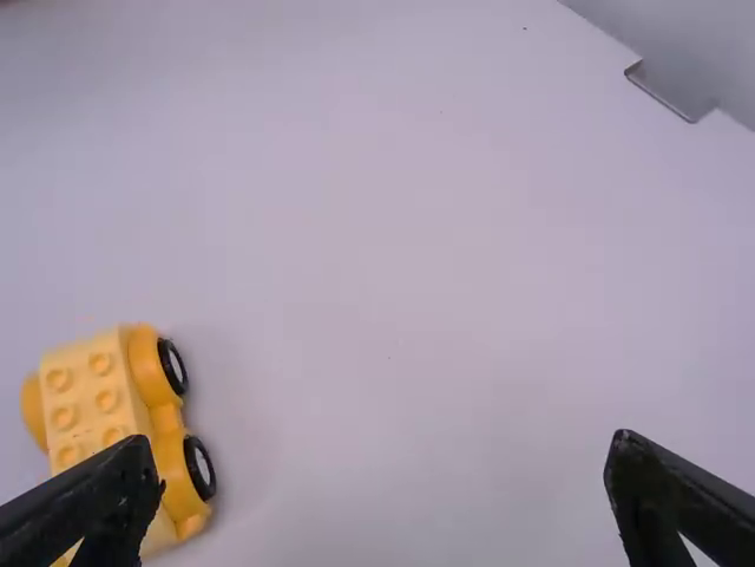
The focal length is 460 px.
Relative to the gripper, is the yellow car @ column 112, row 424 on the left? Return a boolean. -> True
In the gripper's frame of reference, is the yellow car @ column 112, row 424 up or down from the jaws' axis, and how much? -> 51 mm down
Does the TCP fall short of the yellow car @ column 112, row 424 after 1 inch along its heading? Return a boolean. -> True
